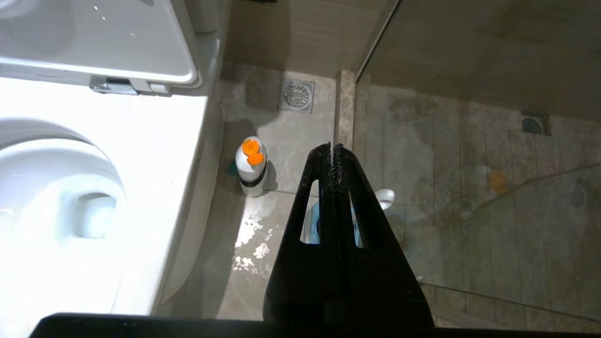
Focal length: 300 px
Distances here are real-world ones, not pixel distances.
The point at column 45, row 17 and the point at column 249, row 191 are 50.3 centimetres apart.
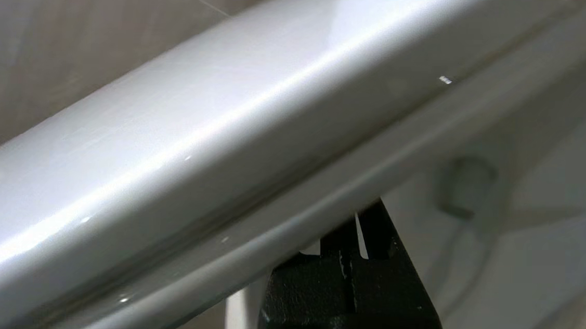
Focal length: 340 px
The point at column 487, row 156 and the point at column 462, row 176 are 3.9 centimetres apart.
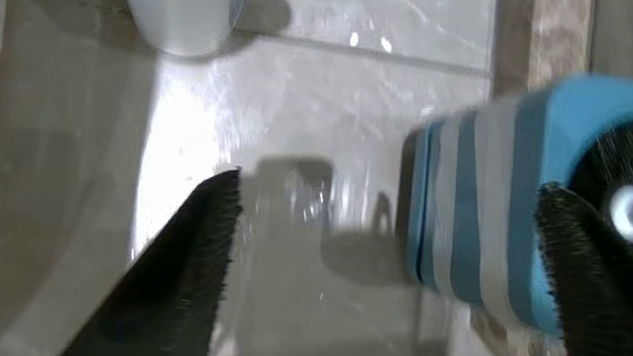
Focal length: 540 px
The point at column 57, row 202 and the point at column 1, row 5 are 11.7 centimetres apart.
